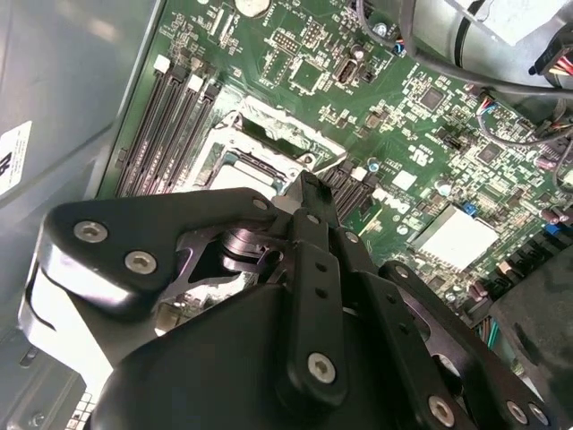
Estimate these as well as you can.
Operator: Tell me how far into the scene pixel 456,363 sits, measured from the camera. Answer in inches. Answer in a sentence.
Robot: From the viewpoint of this photo, pixel 456,363 is 3.9 in away.
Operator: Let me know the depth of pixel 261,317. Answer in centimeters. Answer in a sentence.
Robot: Relative to the camera, pixel 261,317 sits at a depth of 7.9 cm.
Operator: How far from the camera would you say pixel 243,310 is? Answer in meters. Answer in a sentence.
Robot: The z-distance from the camera to pixel 243,310 is 0.078 m.
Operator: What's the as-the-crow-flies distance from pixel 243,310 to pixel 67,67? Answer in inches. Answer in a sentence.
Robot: As the crow flies, pixel 243,310 to pixel 67,67 is 4.8 in.
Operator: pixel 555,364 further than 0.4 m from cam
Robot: no
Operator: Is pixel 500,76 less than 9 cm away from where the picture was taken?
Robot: no
